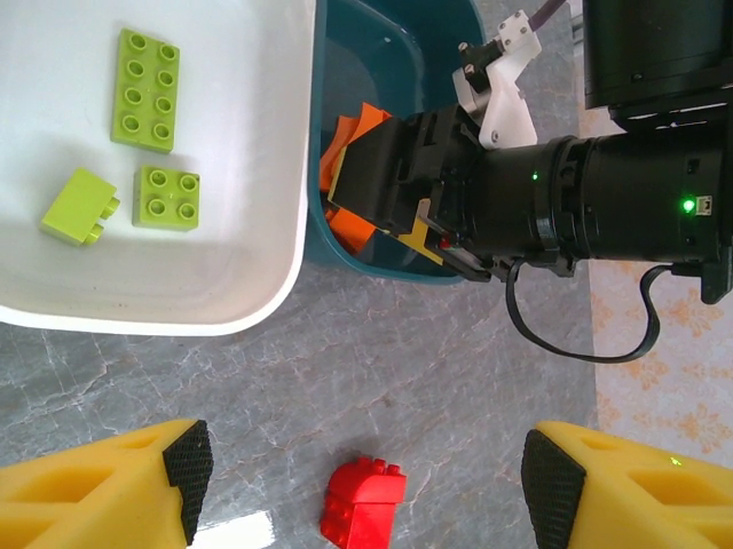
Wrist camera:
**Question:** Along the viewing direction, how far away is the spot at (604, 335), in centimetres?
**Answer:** 63.2cm.

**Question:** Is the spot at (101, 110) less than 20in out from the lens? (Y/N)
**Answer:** Y.

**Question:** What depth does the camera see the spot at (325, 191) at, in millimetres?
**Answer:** 310mm.

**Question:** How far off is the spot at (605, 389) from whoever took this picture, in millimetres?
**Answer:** 631mm.

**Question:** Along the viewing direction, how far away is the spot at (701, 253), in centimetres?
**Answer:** 17.1cm.

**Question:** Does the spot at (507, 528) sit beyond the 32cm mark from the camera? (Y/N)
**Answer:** Y.

